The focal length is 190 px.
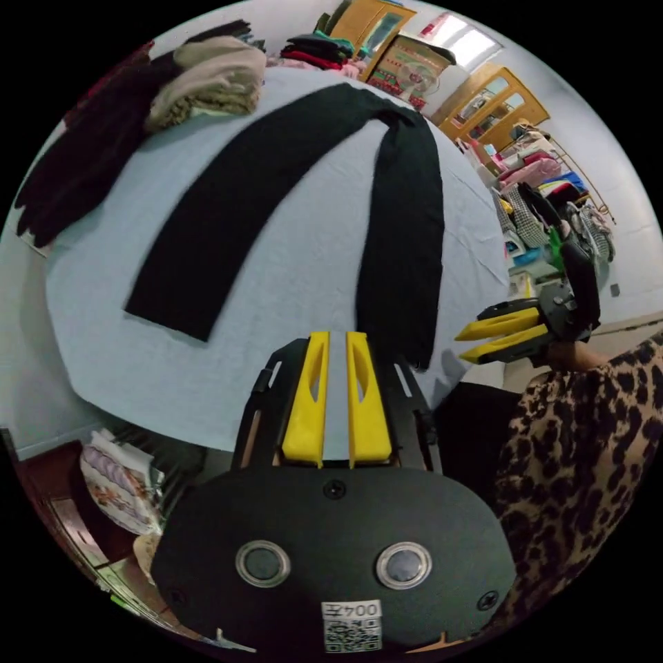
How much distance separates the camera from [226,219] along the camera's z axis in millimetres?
201

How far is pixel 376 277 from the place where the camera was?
259 millimetres

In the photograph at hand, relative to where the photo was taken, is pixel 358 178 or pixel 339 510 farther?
pixel 358 178

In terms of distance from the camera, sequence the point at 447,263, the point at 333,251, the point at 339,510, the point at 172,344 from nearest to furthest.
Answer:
the point at 339,510 < the point at 172,344 < the point at 333,251 < the point at 447,263

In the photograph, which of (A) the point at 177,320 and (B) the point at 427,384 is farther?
(B) the point at 427,384

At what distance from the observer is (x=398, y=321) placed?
0.262 m

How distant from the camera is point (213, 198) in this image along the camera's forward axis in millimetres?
197

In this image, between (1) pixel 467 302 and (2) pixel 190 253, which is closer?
(2) pixel 190 253

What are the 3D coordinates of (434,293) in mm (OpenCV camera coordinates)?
(165, -74, 291)

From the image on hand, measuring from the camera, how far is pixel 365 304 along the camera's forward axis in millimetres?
249

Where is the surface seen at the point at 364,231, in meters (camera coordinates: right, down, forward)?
(0.046, -0.159, 0.264)

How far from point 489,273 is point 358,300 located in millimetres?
392

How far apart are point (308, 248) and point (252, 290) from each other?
0.295ft

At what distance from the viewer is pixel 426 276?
0.288 metres

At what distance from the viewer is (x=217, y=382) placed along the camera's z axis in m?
0.190

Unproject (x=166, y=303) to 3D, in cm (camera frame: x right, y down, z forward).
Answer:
(-19.8, -4.1, 17.5)

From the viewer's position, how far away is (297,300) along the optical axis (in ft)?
0.738

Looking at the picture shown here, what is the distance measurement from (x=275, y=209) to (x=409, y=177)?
0.305m

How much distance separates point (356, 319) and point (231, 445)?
0.218 m

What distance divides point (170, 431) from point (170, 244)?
0.232 metres

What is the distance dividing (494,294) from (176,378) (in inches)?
24.36

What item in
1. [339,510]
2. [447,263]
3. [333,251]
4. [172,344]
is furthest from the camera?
[447,263]

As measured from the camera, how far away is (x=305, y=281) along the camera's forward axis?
230mm
